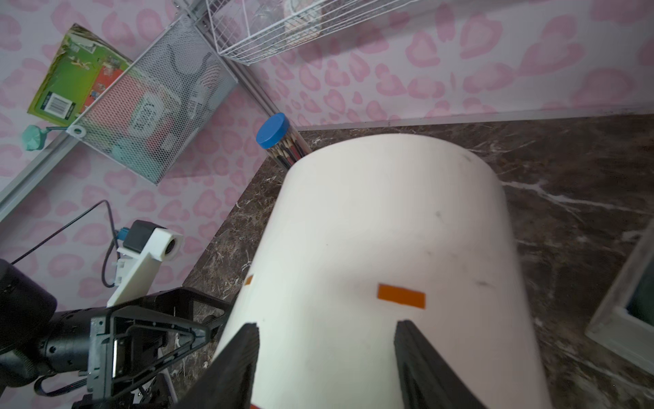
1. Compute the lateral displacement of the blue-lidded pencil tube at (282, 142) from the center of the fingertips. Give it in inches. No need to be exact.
3 in to the left
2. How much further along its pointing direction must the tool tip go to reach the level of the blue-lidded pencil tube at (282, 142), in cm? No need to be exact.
34 cm
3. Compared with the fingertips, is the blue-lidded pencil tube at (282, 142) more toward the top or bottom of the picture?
top
